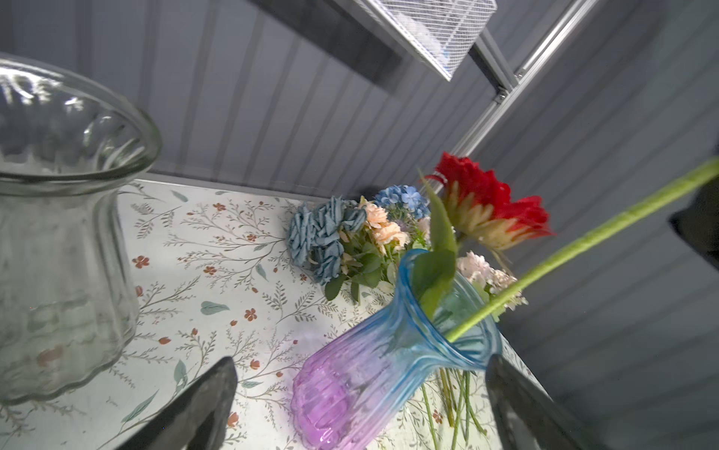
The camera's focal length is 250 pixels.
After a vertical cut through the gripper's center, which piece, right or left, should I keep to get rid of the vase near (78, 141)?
right
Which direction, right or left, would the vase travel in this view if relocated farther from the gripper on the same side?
left
